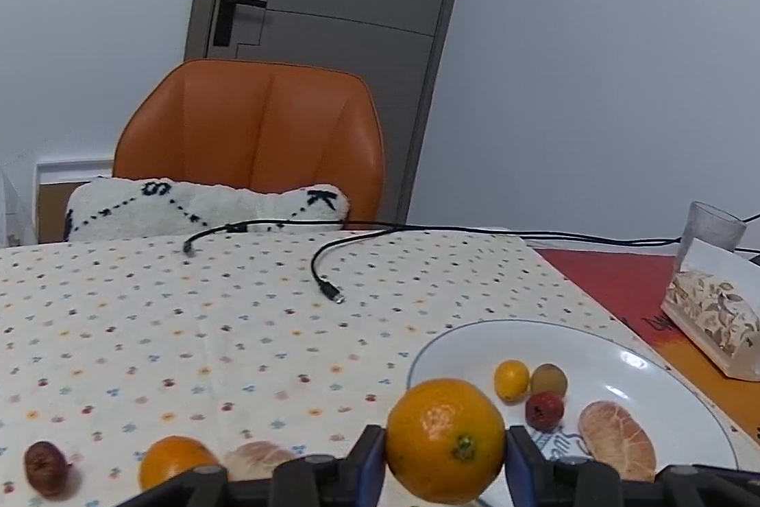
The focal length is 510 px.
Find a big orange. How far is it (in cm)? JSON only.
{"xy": [446, 442], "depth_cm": 14.3}
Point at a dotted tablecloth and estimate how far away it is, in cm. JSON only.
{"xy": [145, 325], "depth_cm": 32.2}
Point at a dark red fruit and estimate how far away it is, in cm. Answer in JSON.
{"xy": [45, 464], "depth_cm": 17.7}
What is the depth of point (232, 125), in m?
0.793
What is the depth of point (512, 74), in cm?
136.4
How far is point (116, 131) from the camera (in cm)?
129.3
